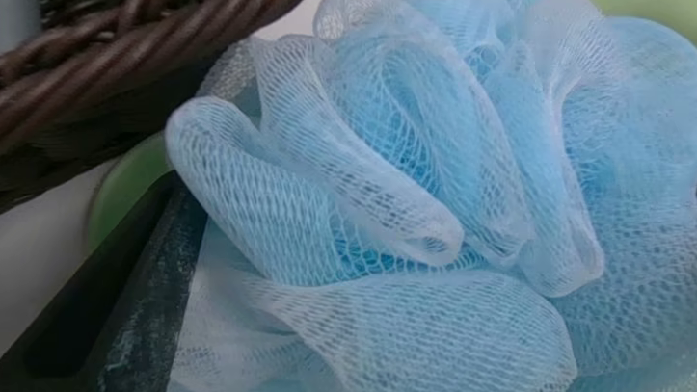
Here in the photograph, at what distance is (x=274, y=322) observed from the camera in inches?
4.00

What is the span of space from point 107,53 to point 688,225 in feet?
0.336

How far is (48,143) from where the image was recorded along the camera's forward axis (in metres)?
0.157

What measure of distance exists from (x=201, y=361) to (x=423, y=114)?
0.056m

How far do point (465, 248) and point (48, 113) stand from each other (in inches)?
2.88

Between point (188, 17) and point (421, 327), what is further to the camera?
point (188, 17)

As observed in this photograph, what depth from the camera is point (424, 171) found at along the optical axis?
9.5 centimetres

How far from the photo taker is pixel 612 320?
0.326ft

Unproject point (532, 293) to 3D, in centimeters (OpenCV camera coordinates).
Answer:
(2.9, 1.5, 9.5)

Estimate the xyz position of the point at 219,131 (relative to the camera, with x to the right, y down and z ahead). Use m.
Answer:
(-0.020, -0.010, 0.100)

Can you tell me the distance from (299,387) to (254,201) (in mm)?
35

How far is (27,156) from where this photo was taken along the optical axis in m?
0.160

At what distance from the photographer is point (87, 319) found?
8.6 centimetres

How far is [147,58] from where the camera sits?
0.111 meters

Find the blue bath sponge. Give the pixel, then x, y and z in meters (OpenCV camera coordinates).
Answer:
[443,239], at (0.014, 0.006, 0.092)

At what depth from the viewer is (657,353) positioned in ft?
0.329
